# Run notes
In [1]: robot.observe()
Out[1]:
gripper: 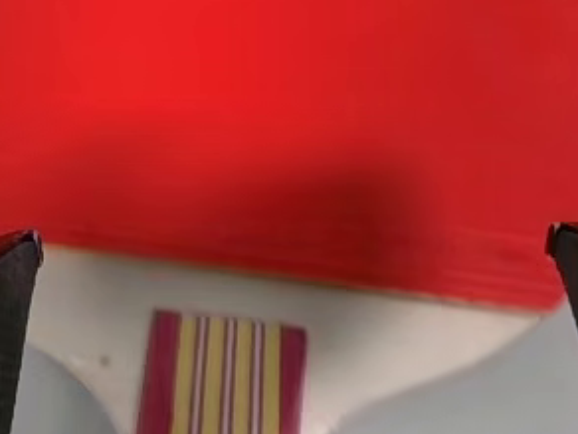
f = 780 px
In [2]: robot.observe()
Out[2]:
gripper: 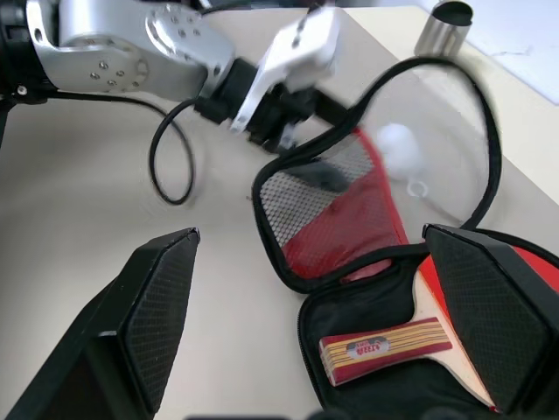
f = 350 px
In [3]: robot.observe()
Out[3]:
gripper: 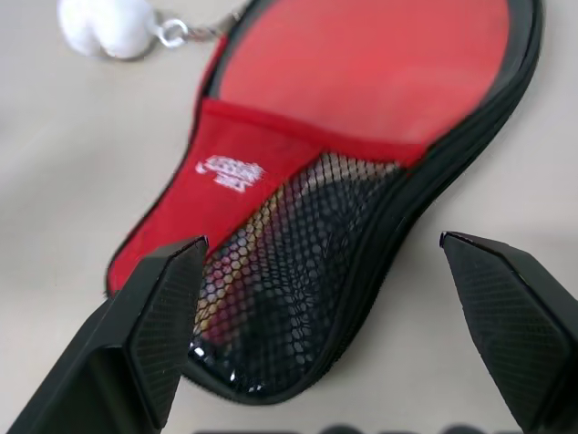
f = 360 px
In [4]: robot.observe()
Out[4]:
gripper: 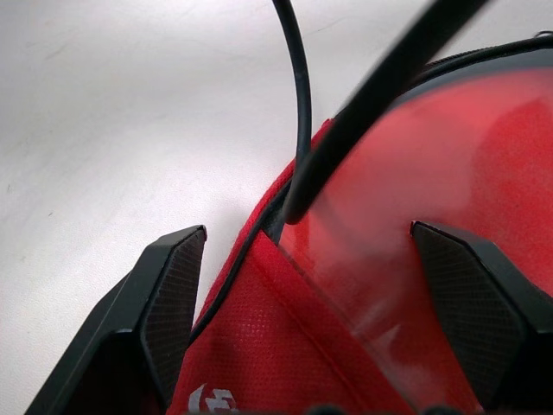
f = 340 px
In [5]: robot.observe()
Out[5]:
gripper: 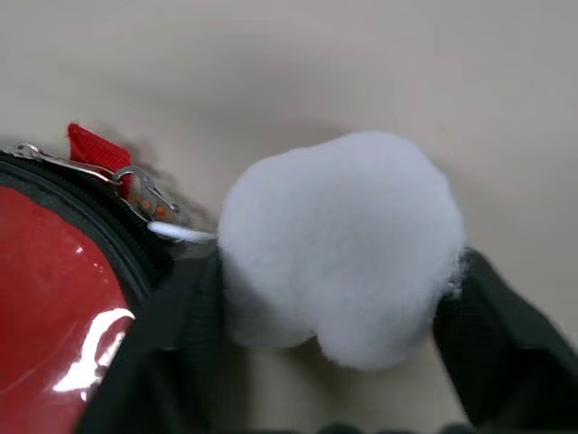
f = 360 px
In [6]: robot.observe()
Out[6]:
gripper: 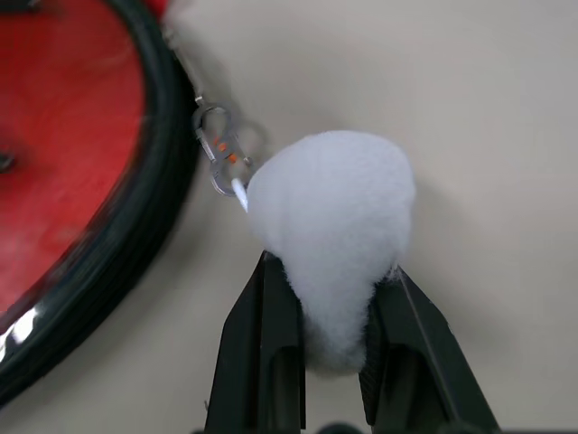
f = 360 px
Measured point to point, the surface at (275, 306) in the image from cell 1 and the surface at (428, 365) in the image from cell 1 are 0.029 m apart.
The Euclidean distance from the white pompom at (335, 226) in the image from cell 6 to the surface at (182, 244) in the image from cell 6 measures 0.077 m.
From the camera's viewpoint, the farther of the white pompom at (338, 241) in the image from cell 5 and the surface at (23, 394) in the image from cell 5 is the surface at (23, 394) in the image from cell 5.
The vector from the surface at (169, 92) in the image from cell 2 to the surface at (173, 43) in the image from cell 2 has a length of 0.039 m.
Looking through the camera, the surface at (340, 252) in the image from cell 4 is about 0.105 m away.
